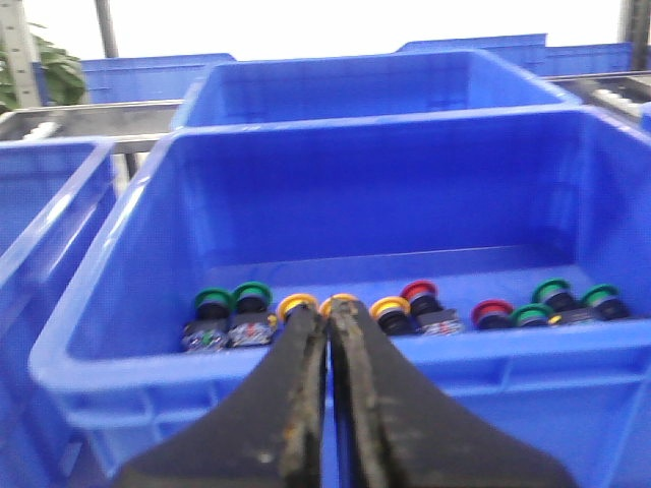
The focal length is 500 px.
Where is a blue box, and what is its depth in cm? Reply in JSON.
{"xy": [256, 92], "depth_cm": 76.1}
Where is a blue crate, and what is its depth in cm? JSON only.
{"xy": [57, 197], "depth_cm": 37.2}
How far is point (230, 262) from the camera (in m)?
0.554
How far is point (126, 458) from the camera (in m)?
0.248
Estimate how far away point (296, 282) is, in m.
0.530
